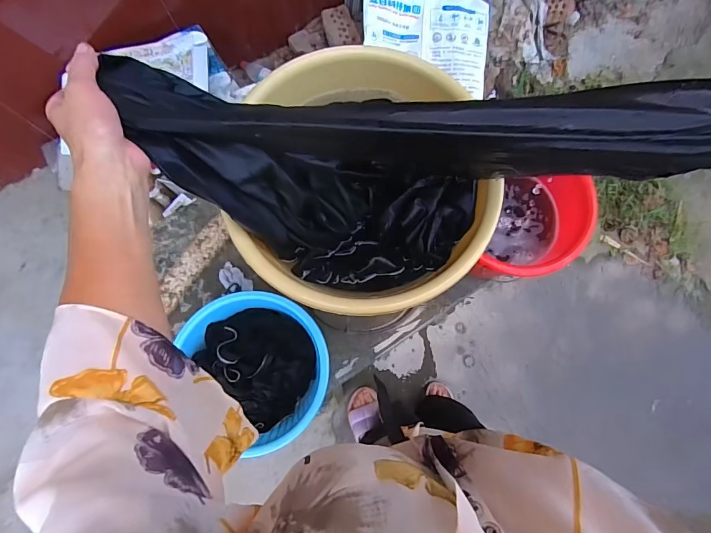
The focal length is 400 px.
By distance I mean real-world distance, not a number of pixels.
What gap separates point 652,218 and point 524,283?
0.616 meters

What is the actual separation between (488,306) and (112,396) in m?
1.423

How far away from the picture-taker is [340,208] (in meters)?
0.525

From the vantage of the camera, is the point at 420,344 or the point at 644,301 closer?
the point at 420,344

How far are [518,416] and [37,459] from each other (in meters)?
1.691

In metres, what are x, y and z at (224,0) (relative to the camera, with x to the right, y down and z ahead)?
(-0.489, -0.996, 1.523)

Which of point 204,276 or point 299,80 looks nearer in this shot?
point 299,80

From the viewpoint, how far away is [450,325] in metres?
1.521

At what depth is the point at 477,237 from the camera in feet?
1.736

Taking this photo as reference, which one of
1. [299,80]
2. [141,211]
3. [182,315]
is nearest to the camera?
[141,211]

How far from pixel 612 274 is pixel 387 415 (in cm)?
108.0

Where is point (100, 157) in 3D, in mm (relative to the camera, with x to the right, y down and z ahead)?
(-221, -95, 360)

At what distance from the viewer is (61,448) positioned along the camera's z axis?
0.951 feet

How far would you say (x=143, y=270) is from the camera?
1.230 ft

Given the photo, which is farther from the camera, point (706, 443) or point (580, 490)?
point (706, 443)

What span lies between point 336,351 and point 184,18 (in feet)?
4.526

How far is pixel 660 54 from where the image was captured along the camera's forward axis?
1730mm

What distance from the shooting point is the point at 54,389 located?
0.303 meters

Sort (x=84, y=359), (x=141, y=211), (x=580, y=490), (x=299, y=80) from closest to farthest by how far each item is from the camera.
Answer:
1. (x=580, y=490)
2. (x=84, y=359)
3. (x=141, y=211)
4. (x=299, y=80)

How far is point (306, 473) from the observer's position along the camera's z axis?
0.310m

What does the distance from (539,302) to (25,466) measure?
5.351ft

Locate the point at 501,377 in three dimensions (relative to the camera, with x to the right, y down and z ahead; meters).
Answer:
(0.599, 0.450, 1.592)

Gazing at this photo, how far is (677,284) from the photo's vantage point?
1.587m
